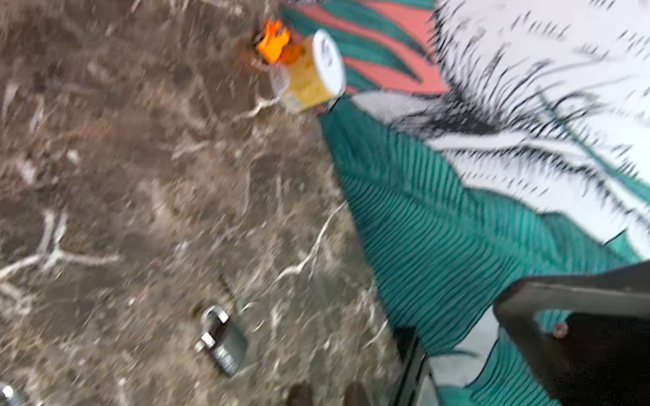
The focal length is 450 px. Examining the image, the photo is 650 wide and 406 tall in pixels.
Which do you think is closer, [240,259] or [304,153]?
[240,259]

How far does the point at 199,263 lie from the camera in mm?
366

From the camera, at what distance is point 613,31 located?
0.51m

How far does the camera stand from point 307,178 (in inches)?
21.53

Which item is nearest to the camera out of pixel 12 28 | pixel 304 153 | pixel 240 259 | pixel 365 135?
pixel 12 28

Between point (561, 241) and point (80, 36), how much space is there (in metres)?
0.60

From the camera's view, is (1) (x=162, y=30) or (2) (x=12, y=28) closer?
(2) (x=12, y=28)

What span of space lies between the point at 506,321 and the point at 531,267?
0.54 meters

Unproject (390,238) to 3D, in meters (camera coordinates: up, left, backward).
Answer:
(-0.047, -0.101, -0.711)

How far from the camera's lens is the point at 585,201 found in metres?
0.58

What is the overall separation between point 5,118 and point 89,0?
0.12 metres

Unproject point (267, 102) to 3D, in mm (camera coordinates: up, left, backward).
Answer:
(110, 66, -504)

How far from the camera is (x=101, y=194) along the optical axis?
0.30 metres

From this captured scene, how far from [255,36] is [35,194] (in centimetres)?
31.7

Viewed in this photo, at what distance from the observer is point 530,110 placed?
576 mm

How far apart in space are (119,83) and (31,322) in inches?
6.47

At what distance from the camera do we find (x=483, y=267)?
0.67m

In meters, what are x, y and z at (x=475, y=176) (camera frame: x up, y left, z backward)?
(0.039, -0.211, -0.630)

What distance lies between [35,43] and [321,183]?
352 millimetres

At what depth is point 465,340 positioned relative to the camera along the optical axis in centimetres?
71.4

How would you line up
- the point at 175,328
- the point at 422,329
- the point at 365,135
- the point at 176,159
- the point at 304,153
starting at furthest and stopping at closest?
1. the point at 422,329
2. the point at 365,135
3. the point at 304,153
4. the point at 176,159
5. the point at 175,328

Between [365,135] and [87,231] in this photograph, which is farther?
[365,135]

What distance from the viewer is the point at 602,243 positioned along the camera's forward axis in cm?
59.2
